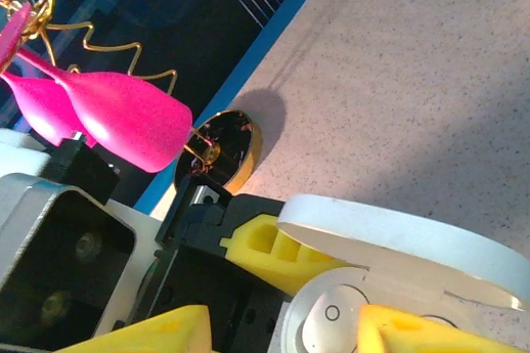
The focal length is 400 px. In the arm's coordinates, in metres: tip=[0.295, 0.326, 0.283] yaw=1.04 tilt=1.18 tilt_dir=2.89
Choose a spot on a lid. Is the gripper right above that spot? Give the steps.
Lid: at (411, 249)
Spot straight below the gripper: (329, 345)
Offset right in the image ≈ 0.034 m
Offset up in the image ≈ 0.007 m
Image right, in the arm's axes = (cos(yaw), sin(yaw)) = (cos(1.04), sin(1.04)) = (0.506, 0.862)
Image up, in the arm's axes = (-sin(yaw), cos(yaw)) = (-0.862, 0.506)
Move = offset right × image right + offset up × image up = 0.034 × (0.506, 0.862) + 0.007 × (-0.862, 0.506) = (0.011, 0.033) m
New position = tip + move = (0.295, 0.326) + (0.011, 0.033) = (0.306, 0.359) m
Distance to move = √(0.011² + 0.033²) = 0.035 m
Lined up (within 0.02 m)? 0.035 ≥ 0.02, so no
